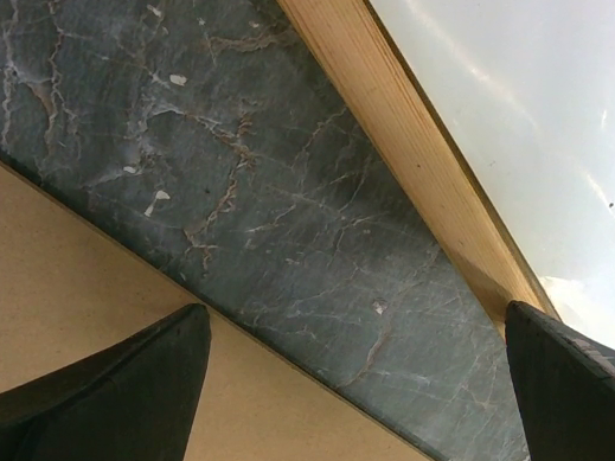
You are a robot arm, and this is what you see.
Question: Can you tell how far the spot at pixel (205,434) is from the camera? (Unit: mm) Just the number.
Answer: 180

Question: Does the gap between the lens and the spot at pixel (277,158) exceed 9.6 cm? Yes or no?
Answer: Yes.

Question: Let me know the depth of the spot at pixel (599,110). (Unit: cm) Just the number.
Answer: 13.9

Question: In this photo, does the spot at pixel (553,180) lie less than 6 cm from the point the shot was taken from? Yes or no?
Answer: No.

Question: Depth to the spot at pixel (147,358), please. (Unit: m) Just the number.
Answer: 0.108

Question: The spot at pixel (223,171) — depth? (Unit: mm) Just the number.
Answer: 143

